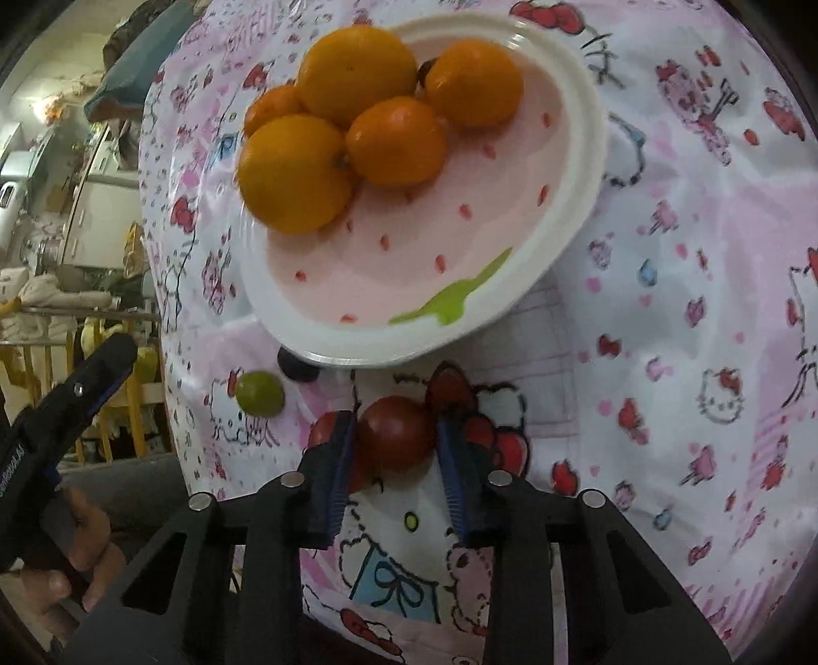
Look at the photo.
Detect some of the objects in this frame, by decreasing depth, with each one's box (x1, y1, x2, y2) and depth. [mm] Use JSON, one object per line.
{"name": "yellow wooden chair", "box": [0, 298, 165, 464], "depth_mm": 1097}
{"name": "green lime", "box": [235, 370, 285, 417], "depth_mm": 167}
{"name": "dark purple grape", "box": [277, 347, 321, 383], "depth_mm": 156}
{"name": "pink plate", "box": [240, 13, 604, 365], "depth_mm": 136}
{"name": "orange fruit", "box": [244, 85, 305, 137], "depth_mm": 128}
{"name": "orange fruit", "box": [236, 114, 355, 234], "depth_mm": 116}
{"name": "orange fruit", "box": [346, 97, 447, 187], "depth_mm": 104}

